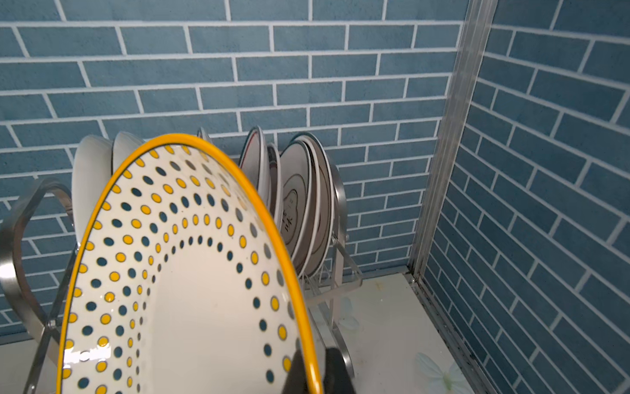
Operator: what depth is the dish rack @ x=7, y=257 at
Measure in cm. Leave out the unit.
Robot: 25.2
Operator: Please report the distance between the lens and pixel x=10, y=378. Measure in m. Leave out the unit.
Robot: 0.548
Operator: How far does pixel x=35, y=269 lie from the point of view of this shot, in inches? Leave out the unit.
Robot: 22.1
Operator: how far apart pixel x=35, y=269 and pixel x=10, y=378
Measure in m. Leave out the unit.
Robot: 0.193
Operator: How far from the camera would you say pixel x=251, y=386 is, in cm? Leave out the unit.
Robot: 13.6
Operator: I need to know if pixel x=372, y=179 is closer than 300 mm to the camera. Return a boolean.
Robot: False
